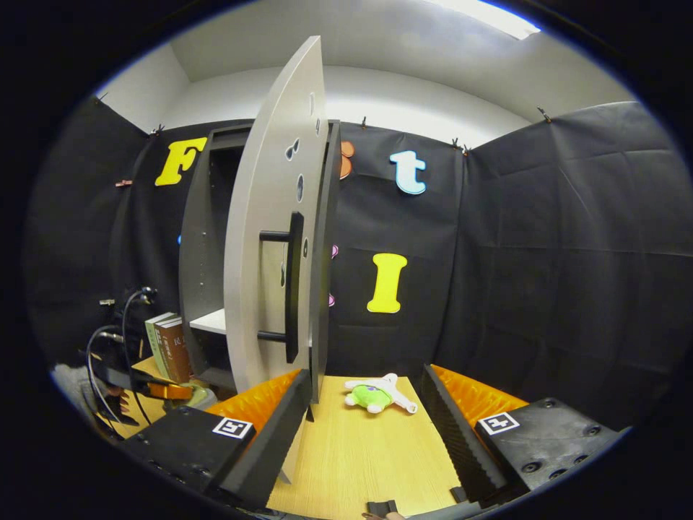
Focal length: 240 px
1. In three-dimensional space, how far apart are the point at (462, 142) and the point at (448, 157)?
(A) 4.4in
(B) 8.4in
(B)
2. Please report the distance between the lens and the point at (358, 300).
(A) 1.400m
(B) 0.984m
(B)
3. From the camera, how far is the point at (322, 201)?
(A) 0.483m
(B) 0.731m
(A)
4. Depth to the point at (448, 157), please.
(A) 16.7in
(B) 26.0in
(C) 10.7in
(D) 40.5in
(D)
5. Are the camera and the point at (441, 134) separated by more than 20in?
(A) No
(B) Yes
(B)
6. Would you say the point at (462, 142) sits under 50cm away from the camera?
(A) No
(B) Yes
(A)
